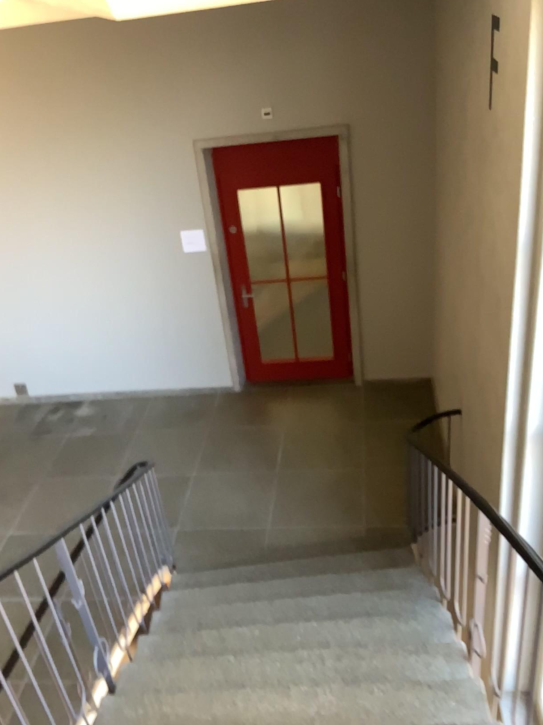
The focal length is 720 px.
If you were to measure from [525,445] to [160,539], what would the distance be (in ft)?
7.42

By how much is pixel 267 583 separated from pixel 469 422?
60.3 inches

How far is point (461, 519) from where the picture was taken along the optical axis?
3725 millimetres

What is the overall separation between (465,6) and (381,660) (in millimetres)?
3408

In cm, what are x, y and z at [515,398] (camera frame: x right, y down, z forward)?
(110, 16, 322)

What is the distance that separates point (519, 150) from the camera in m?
2.72

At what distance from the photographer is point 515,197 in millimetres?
2832

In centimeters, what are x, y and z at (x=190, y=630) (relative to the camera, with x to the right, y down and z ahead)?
(-42, 139, 371)

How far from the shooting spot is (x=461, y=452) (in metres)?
4.17

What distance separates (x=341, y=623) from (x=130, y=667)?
1.06 meters

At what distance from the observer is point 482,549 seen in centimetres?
375

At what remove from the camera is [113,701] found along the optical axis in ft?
9.87

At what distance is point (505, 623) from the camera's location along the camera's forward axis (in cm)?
378

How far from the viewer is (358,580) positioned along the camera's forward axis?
13.7 ft

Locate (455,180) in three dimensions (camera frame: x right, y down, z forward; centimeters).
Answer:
(119, -117, 468)

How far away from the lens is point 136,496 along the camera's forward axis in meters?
4.23
